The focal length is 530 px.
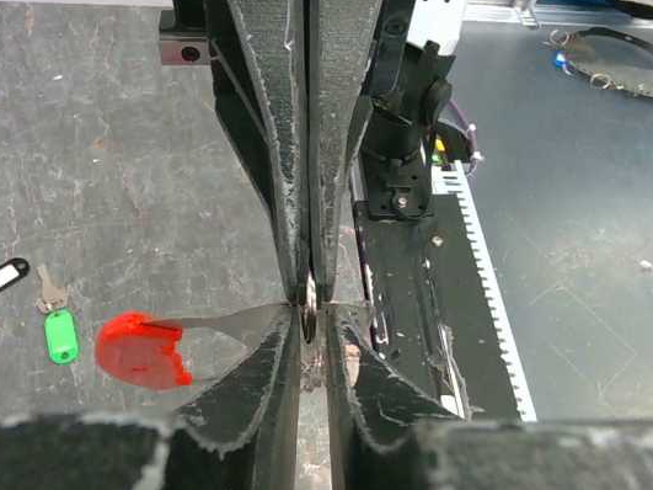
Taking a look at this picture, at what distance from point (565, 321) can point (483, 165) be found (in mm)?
198

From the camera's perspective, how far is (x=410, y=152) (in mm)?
571

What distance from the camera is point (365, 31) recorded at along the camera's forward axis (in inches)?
4.76

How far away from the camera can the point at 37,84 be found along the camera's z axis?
1.983ft

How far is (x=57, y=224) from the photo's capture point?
0.502 metres

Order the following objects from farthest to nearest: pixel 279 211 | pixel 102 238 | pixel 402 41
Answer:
1. pixel 102 238
2. pixel 402 41
3. pixel 279 211

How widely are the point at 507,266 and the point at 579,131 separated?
0.798ft

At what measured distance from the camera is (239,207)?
53.7cm

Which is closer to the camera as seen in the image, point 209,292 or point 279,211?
point 279,211

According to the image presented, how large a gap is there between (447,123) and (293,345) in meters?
0.566

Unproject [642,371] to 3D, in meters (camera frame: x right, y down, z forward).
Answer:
(0.286, 0.114, 0.481)

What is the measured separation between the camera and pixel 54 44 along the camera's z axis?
0.644 m

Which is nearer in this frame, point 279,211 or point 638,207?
point 279,211

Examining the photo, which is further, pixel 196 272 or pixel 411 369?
pixel 196 272

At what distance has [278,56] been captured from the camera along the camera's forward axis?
120 millimetres

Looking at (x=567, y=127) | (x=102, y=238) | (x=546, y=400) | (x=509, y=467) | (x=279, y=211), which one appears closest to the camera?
(x=509, y=467)

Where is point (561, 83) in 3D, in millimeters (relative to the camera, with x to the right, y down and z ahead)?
(310, -213, 704)

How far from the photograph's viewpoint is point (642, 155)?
2.109ft

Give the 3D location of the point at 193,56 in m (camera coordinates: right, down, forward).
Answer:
(-0.043, -0.061, 0.173)

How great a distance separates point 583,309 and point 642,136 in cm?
28.8

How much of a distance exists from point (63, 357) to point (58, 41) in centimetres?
42.3

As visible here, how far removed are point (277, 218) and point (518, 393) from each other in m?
0.396

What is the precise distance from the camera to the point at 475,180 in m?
0.592
